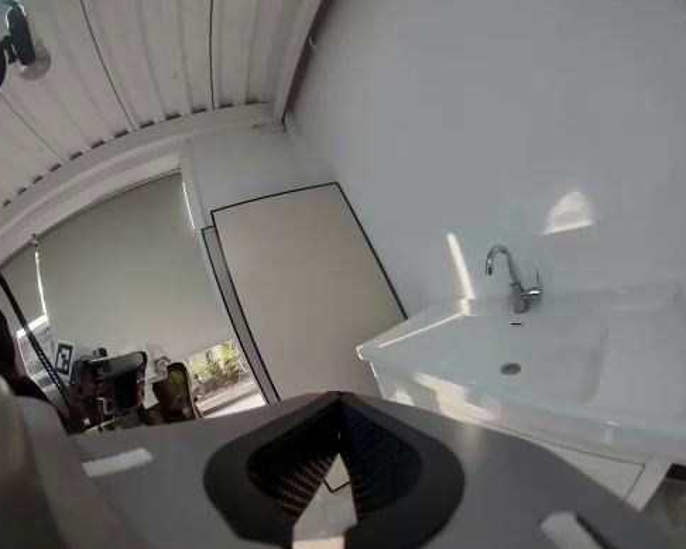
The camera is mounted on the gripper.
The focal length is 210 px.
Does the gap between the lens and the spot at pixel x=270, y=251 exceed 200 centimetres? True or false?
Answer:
false
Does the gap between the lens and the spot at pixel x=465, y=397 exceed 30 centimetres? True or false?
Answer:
true
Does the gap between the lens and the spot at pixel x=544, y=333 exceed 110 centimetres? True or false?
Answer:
false
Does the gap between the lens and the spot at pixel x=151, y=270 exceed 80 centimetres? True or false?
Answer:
true
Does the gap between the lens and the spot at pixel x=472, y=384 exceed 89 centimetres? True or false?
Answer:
false
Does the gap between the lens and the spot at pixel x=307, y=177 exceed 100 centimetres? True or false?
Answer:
true
